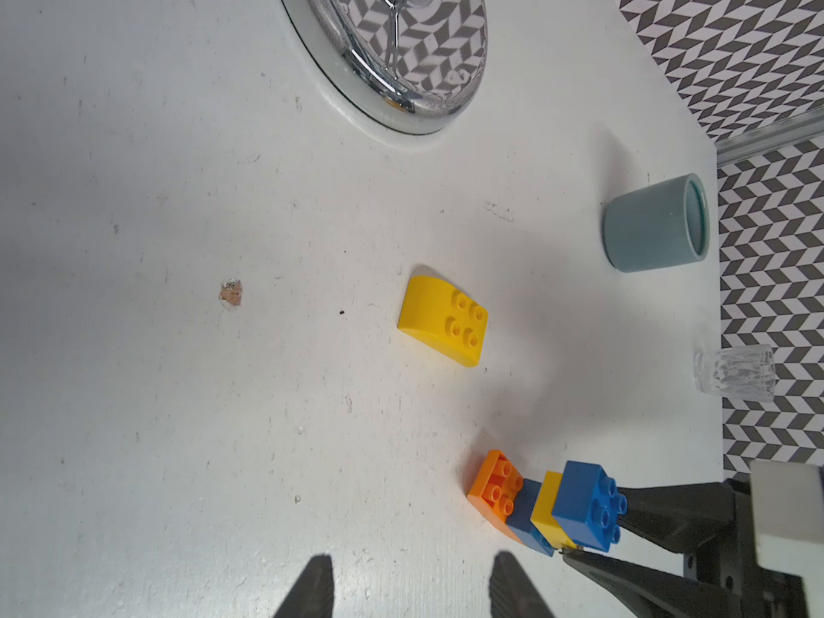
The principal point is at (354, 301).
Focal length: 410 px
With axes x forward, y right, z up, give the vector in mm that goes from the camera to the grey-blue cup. (382, 251, 85)
